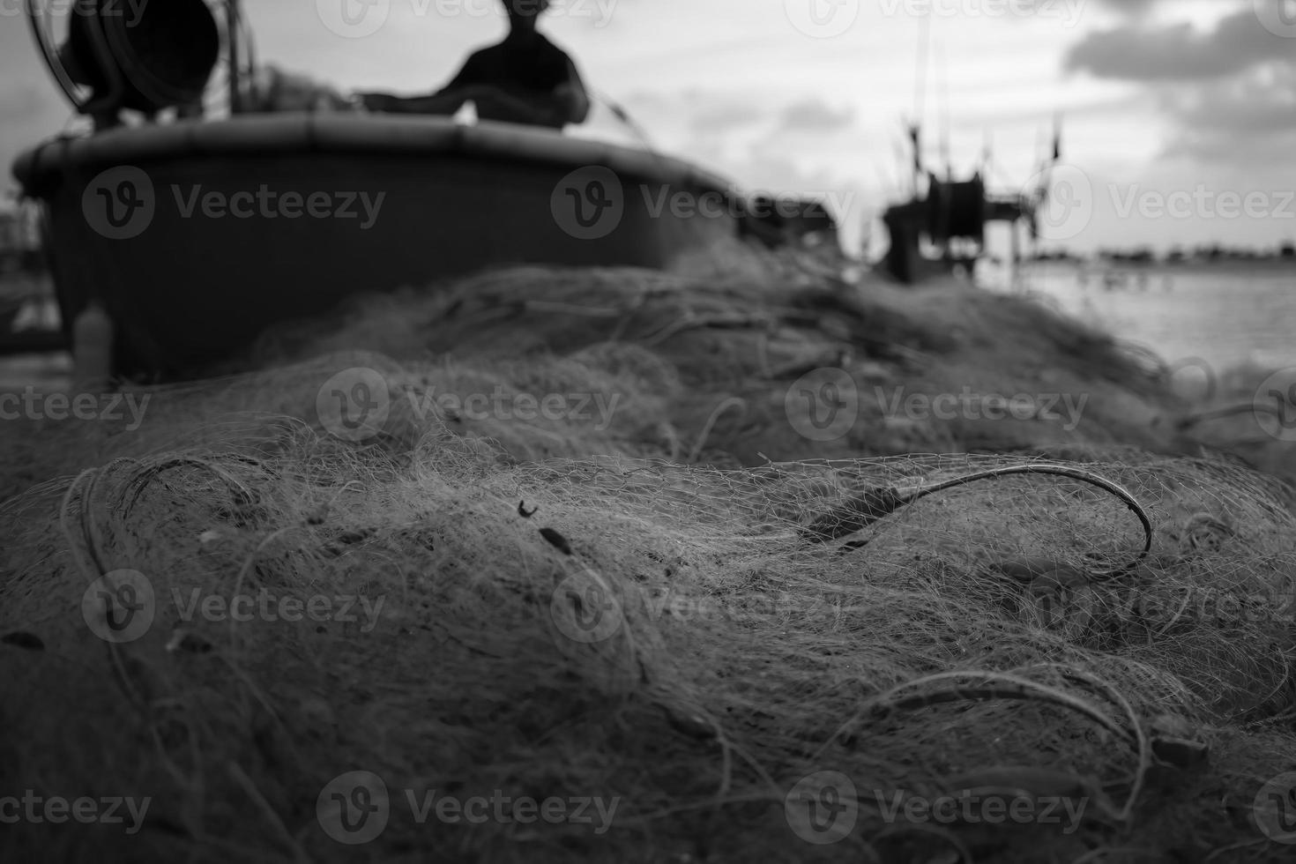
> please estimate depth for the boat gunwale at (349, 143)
4.94 m
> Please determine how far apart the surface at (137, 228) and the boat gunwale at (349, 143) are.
1.03 m
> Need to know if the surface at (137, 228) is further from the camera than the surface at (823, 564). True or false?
true
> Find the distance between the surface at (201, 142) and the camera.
4.90 m
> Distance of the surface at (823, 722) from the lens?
2.40 m
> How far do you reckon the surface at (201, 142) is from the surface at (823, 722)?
3.77 m
